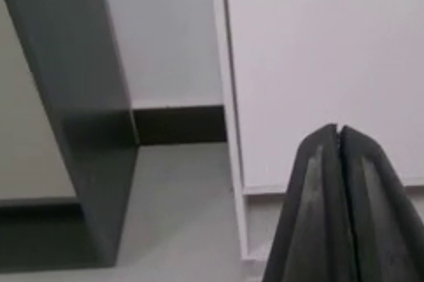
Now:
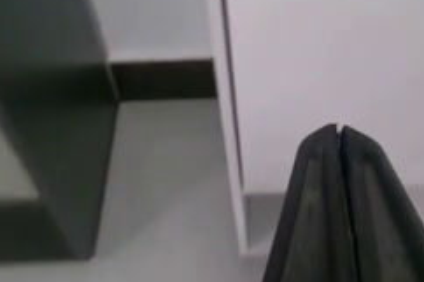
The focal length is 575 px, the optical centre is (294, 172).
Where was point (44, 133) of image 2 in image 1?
[82, 147]
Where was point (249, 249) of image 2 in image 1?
[250, 253]
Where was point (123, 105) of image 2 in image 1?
[142, 149]
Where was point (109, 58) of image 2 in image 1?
[132, 106]
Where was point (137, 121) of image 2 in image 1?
[153, 162]
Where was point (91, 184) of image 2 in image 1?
[115, 204]
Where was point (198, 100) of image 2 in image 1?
[205, 144]
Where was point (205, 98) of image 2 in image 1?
[211, 142]
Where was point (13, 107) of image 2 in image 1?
[62, 117]
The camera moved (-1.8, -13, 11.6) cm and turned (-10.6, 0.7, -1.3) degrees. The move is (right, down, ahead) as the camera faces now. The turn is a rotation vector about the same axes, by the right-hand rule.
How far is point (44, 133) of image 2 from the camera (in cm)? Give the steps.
In image 1: (82, 147)
Lens distortion: small
Without the rotation = (82, 147) rotated by (10.6, -0.7, 1.3) degrees = (70, 33)
Shift in y = 33 - 133 = -100 px
Pixels from centre = 33 - 172 = -139 px
Depth = (focal length * move down - pixels from centre * move ahead) / shift = (575 * (-13) - (-139) * 11.6) / (-100) = (-7475 - (-1612.4)) / (-100) = -5862.6 / (-100) = 58.6 cm
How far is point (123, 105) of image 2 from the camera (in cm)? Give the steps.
In image 1: (142, 149)
Lens distortion: small
Without the rotation = (142, 149) rotated by (10.6, -0.7, 1.3) degrees = (132, 36)
Shift in y = 36 - 105 = -69 px
Pixels from centre = 36 - 172 = -136 px
Depth = (focal length * move down - pixels from centre * move ahead) / shift = (575 * (-13) - (-136) * 11.6) / (-69) = (-7475 - (-1577.6)) / (-69) = -5897.4 / (-69) = 85.5 cm
